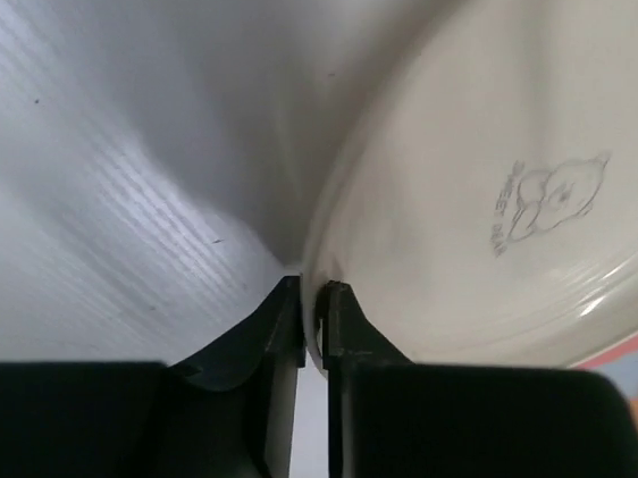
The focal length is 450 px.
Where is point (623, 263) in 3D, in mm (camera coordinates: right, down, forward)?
(133, 11, 190)

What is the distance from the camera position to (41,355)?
5.94 inches

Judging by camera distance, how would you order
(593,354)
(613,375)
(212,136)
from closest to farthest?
1. (212,136)
2. (593,354)
3. (613,375)

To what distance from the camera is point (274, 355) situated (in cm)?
9.2

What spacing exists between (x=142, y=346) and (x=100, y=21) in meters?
0.110

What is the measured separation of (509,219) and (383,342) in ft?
0.288

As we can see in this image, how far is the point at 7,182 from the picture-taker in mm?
108

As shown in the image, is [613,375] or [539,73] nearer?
[539,73]

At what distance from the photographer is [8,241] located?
0.390ft

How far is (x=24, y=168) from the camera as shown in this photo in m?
0.107

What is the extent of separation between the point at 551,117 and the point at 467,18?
0.146ft

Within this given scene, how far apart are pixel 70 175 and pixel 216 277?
0.174 ft

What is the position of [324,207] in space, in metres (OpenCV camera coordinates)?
(0.002, -0.010, 0.135)

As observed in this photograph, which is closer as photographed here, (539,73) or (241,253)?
(539,73)

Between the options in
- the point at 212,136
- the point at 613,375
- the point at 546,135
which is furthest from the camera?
the point at 613,375

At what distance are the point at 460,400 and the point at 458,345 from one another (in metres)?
0.179

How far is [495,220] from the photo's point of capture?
15.4cm

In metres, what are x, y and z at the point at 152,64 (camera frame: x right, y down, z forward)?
(-0.036, -0.038, 0.098)

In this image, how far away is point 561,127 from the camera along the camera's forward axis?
0.437 ft

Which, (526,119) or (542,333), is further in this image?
(542,333)

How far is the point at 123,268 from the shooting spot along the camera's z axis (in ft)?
0.441

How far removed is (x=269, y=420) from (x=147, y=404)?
0.165 feet

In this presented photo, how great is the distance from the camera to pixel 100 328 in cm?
14.9
